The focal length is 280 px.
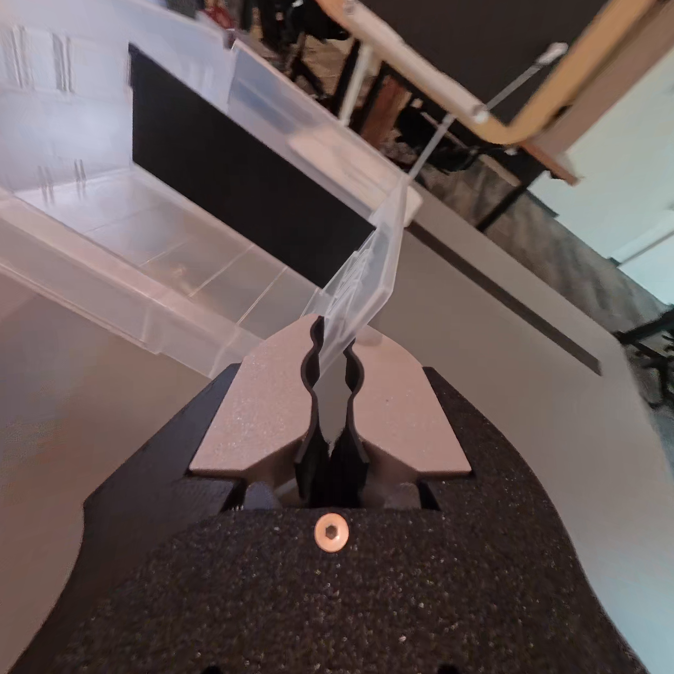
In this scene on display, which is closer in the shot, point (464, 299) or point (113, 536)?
point (113, 536)

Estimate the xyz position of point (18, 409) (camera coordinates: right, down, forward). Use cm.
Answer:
(-17.8, 4.1, 15.8)

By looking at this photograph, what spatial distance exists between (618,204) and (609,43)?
15.350 feet

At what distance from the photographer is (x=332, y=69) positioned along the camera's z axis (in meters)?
3.11

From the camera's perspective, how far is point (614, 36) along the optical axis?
0.30 meters

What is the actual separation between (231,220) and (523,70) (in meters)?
0.38

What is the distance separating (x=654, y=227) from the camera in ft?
11.40

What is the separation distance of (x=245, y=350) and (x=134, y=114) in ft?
0.65

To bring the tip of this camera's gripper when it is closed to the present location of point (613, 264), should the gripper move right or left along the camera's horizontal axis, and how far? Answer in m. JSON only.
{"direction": "right", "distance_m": 3.804}

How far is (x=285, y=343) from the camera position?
105 millimetres

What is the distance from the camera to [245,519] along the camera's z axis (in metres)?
0.05

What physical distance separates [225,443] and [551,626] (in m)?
0.07

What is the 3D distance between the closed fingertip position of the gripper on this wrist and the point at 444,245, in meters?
0.42

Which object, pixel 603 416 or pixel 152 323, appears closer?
pixel 152 323

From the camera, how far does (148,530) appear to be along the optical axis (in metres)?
0.05

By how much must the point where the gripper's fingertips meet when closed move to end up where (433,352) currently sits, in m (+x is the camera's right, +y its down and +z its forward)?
(0.115, 0.027, 0.188)

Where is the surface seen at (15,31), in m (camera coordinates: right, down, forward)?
(-0.151, -0.144, 0.133)

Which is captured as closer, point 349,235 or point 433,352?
point 349,235

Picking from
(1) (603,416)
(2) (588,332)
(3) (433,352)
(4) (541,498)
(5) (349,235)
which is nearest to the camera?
(4) (541,498)

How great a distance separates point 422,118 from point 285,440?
84.63 inches

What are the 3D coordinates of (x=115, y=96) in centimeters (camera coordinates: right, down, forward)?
(-14.6, -15.9, 18.7)

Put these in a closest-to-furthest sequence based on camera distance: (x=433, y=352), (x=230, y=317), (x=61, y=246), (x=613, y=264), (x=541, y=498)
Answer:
1. (x=541, y=498)
2. (x=61, y=246)
3. (x=230, y=317)
4. (x=433, y=352)
5. (x=613, y=264)

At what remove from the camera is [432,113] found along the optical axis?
4.767ft

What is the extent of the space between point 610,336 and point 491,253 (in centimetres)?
33.0

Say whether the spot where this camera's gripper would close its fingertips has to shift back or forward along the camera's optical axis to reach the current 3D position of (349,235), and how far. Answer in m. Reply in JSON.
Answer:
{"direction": "forward", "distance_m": 0.076}

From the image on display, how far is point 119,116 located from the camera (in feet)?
0.64

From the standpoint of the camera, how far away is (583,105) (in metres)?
3.80
